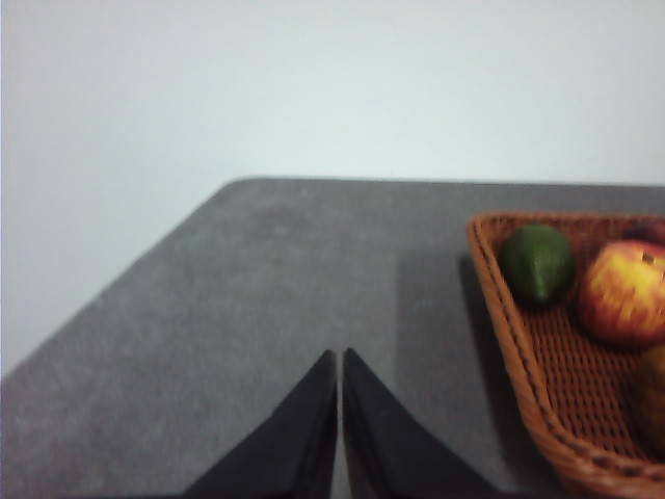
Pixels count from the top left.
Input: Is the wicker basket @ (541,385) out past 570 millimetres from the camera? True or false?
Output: False.
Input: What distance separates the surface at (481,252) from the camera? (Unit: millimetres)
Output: Approx. 373 millimetres.
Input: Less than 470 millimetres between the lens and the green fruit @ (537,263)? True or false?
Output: True.
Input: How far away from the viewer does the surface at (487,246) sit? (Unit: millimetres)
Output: Approx. 378 millimetres.
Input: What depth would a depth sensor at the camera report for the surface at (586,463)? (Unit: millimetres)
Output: Approx. 195 millimetres.
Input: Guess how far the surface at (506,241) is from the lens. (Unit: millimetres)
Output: Approx. 410 millimetres.
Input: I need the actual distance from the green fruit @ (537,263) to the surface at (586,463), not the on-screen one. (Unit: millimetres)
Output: Approx. 196 millimetres.
